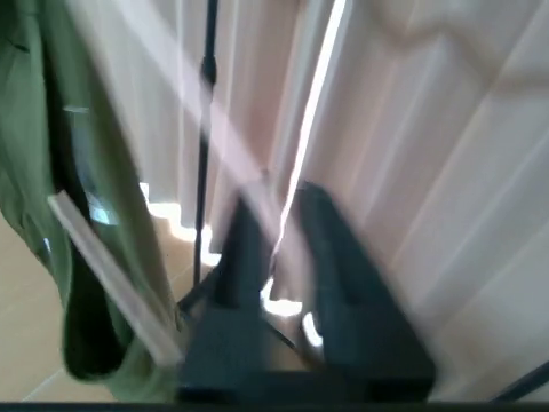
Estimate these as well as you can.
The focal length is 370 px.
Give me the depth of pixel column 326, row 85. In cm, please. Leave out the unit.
72.8
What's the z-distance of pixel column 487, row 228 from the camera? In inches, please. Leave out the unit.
26.8
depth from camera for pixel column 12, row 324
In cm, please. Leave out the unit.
111.3
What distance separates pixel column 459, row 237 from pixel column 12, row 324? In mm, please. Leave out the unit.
1274
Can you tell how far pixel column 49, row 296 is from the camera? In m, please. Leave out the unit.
1.186
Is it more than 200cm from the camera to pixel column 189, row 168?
No.
